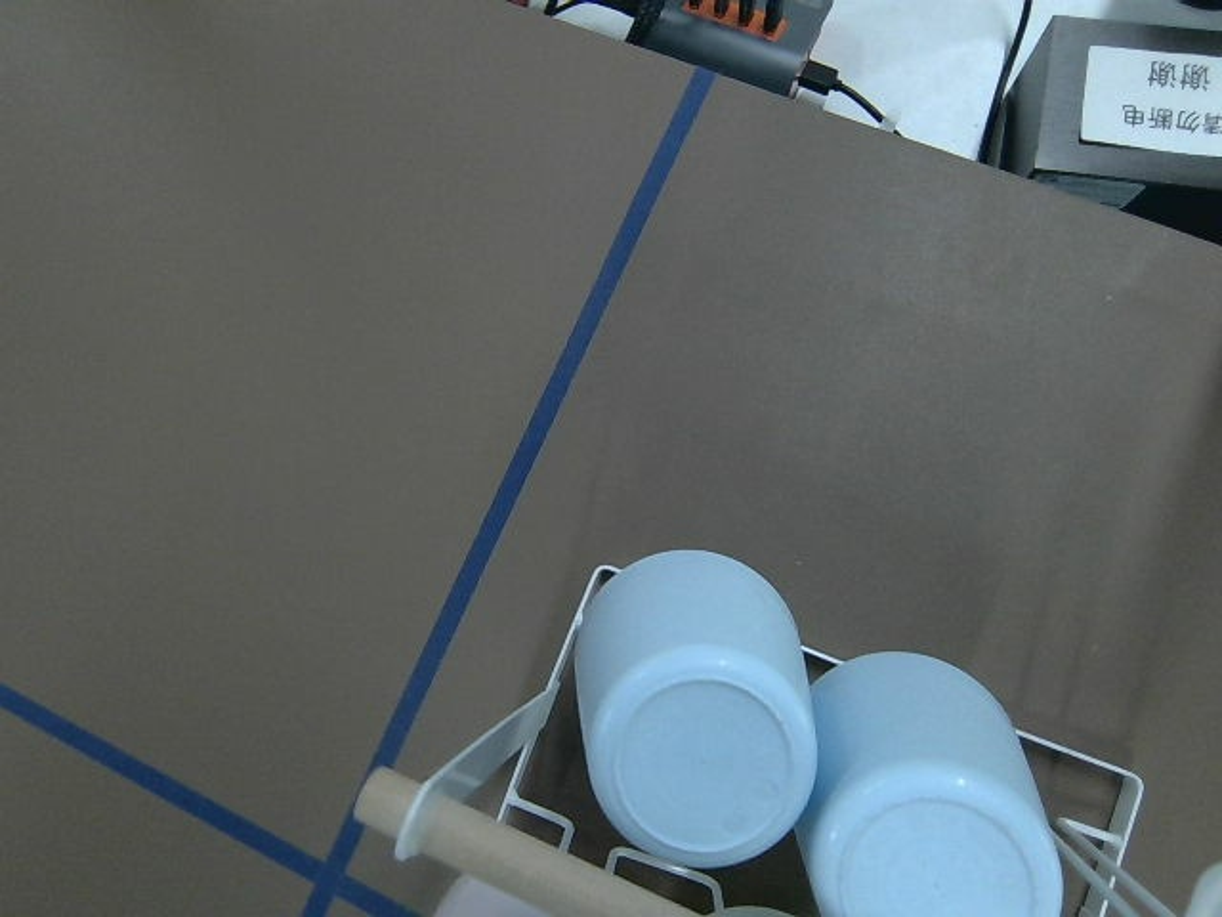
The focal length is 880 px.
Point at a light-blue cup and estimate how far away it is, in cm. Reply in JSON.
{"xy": [694, 696], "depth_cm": 21.7}
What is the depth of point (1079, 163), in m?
0.417
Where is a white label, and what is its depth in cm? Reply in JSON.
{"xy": [1152, 100], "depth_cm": 41.6}
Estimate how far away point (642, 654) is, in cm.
22.3
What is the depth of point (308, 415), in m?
0.412
